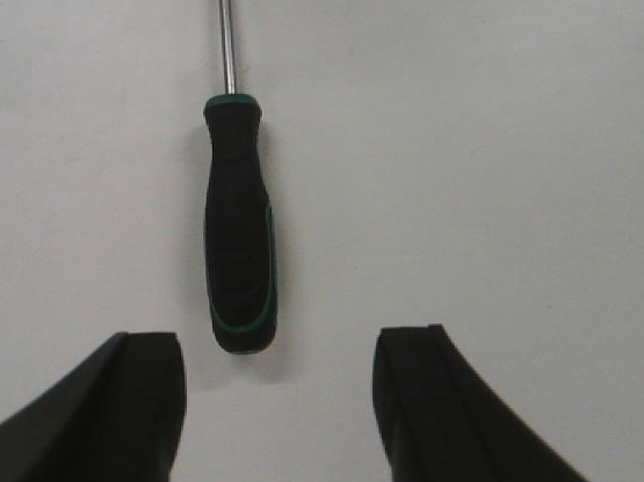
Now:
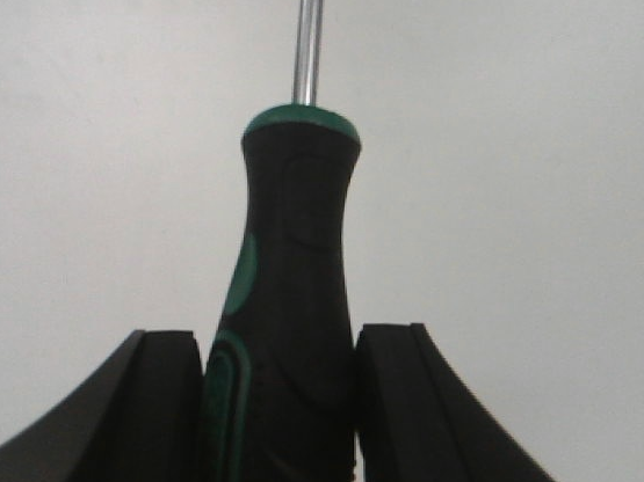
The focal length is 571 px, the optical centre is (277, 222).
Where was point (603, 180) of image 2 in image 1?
[527, 39]
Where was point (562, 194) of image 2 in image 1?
[490, 50]
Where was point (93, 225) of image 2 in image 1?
[54, 61]
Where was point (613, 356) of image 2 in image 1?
[529, 193]
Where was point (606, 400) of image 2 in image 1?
[521, 231]
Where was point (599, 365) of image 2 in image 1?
[516, 201]
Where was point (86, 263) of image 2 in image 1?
[46, 96]
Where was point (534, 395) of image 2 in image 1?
[457, 226]
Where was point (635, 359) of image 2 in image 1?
[548, 197]
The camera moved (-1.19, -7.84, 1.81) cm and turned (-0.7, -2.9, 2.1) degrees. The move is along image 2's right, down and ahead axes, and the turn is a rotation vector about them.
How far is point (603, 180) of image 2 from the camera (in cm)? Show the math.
Same point in image 1: (527, 39)
Lens distortion: small
Corrected for the turn = (527, 39) rotated by (0.7, 2.9, -2.1) degrees = (556, 17)
Disparity in y = 17 - 180 = -163 px
Pixels from centre = 17 - 222 = -205 px
Depth = (focal length * move down - pixels from centre * move ahead) / disparity = (571 * (-7.84) - (-205) * 1.81) / (-163) = (-4476.64 - (-371.05)) / (-163) = -4105.59 / (-163) = 25.2 cm
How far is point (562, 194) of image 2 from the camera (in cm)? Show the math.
Same point in image 1: (490, 50)
Lens distortion: small
Corrected for the turn = (490, 50) rotated by (0.7, 2.9, -2.1) degrees = (518, 30)
Disparity in y = 30 - 194 = -164 px
Pixels from centre = 30 - 222 = -192 px
Depth = (focal length * move down - pixels from centre * move ahead) / disparity = (571 * (-7.84) - (-192) * 1.81) / (-164) = (-4476.64 - (-347.52)) / (-164) = -4129.12 / (-164) = 25.2 cm
